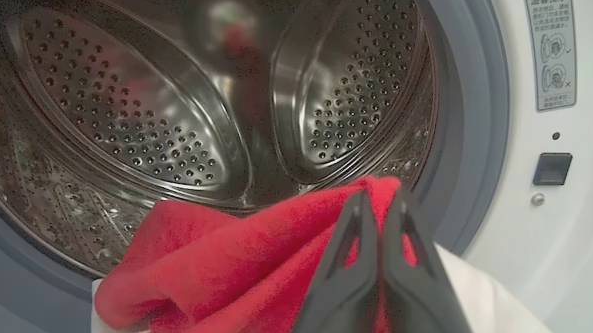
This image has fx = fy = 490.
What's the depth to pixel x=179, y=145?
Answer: It's 61.1 cm away.
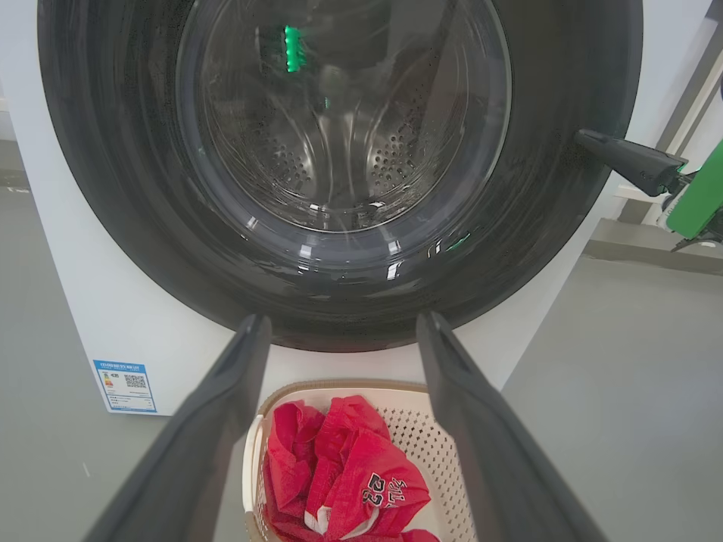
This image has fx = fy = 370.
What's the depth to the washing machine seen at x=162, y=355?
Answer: It's 46.0 cm away.
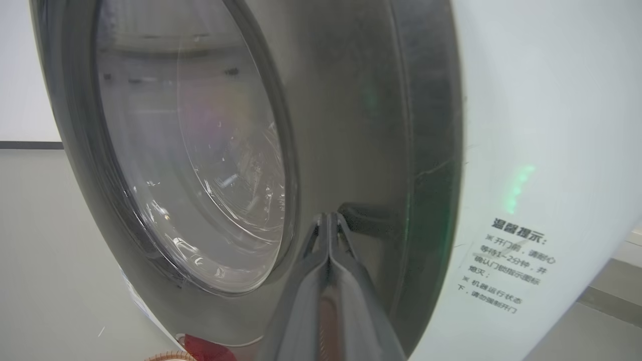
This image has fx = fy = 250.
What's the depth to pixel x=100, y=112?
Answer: It's 27.4 cm away.
